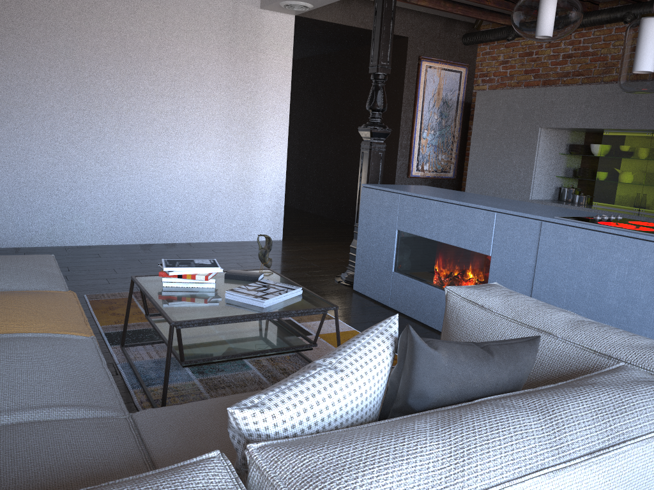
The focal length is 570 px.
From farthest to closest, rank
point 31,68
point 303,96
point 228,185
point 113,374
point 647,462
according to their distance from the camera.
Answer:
point 303,96 → point 228,185 → point 31,68 → point 113,374 → point 647,462

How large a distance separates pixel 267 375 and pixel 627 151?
13.8ft

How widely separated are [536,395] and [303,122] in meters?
8.30

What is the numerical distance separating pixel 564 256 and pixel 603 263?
21 centimetres

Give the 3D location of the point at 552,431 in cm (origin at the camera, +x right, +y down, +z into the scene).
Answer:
(41, 33, 103)

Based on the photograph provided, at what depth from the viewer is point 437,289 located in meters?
3.57

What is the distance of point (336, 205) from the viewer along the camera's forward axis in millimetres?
8286

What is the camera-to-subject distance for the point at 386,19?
4324mm

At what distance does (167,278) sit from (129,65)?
3368 millimetres

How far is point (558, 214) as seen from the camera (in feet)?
9.99

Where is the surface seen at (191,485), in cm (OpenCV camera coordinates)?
(-19, 33, 79)

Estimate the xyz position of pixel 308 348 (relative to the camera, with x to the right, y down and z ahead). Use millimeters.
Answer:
(-84, 460, 2603)

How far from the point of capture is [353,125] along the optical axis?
7831mm

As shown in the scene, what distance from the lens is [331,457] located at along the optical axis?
2.83 feet

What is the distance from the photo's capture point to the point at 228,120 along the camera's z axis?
5845mm

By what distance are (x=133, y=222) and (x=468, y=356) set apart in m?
4.92

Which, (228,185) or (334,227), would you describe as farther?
(334,227)

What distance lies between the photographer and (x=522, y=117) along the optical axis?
19.1 ft

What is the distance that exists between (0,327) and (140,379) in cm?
68

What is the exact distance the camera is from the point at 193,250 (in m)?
5.53

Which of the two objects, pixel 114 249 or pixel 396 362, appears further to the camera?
pixel 114 249

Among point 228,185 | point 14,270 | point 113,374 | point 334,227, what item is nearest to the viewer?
point 113,374

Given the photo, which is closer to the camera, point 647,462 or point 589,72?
point 647,462
